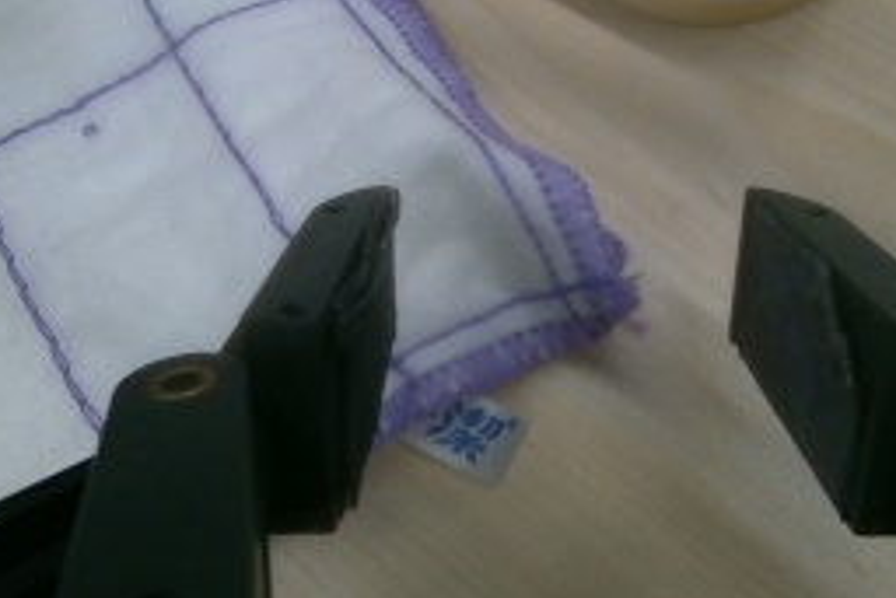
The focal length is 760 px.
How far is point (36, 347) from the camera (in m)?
0.139
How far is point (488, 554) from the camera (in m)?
0.121
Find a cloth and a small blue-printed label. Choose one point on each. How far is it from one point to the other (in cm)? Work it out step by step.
Cloth: pixel (50, 155), depth ~ 15.1 cm
Small blue-printed label: pixel (467, 435), depth ~ 12.6 cm
Gap across the image ~ 9.7 cm
Depth gap = 15.1 - 12.6 = 2.5 cm
Distance = sqrt(gap across the image**2 + depth gap**2) = sqrt(9.7**2 + 2.5**2) = 10.0 cm
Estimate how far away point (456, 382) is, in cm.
12.6
